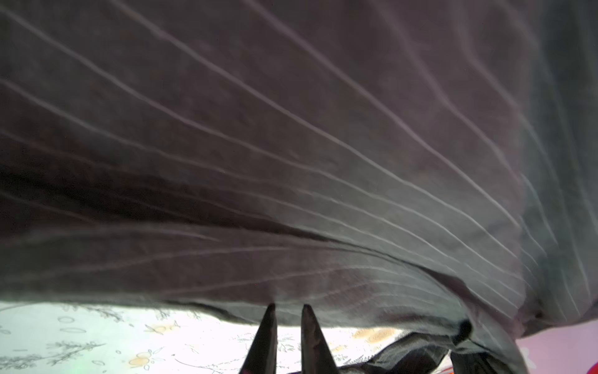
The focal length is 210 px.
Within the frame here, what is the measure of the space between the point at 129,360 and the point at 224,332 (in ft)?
0.23

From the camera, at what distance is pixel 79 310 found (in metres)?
0.11

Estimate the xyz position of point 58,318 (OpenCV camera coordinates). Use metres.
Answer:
(-0.123, 0.060, 0.110)

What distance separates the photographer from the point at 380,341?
0.27 metres

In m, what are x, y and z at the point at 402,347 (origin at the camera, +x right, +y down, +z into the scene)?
(0.152, 0.195, 0.284)

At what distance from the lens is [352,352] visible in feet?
0.86

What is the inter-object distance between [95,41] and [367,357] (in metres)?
0.38

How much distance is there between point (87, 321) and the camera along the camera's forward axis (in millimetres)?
116

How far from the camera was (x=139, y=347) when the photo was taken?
14.3 cm

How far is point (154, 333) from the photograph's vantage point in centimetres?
13.9

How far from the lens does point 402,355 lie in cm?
30.2

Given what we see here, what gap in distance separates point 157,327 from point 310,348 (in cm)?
11.9

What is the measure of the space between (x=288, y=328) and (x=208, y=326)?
104 millimetres

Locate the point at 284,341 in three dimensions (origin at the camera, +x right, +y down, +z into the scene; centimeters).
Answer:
(-0.2, 4.5, 6.9)

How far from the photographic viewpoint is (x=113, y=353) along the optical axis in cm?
14.1

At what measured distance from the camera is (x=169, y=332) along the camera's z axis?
14.2cm
